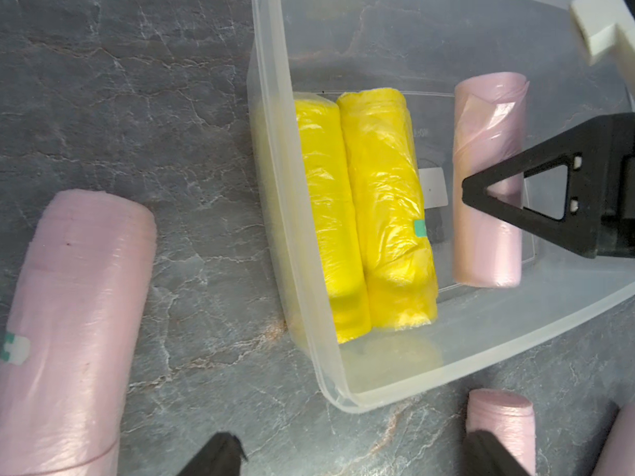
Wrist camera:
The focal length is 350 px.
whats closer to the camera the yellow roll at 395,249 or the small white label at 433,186 yellow roll
